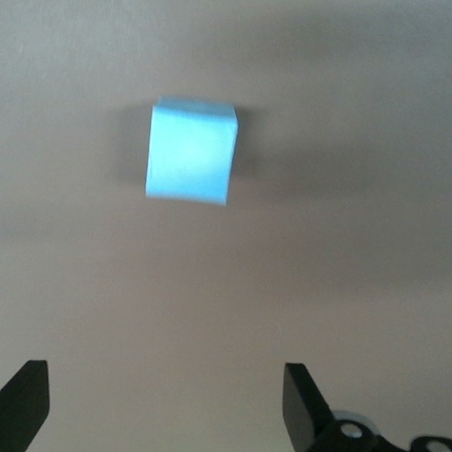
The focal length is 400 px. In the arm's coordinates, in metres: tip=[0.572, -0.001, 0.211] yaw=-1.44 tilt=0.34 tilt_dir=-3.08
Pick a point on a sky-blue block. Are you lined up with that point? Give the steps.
Sky-blue block: pixel (194, 132)
Spot straight below the gripper: (185, 207)
Gap right in the image: about 0.010 m
Gap up in the image: about 0.076 m
Image right, in the arm's axes = (cos(yaw), sin(yaw)) = (cos(-1.44), sin(-1.44)) = (0.130, -0.991)
Image up, in the arm's axes = (-sin(yaw), cos(yaw)) = (0.991, 0.130)
Move = gap right * image right + gap up * image up = 0.010 * (0.130, -0.991) + 0.076 * (0.991, 0.130) = (0.077, 0.000) m
Target = tip + move = (0.572, -0.001) + (0.077, 0.000) = (0.649, -0.001) m
Length of the move = sqrt(0.077^2 + 0.000^2) = 0.077 m
Lined up (within 0.02 m)? 0.077 >= 0.02, so no
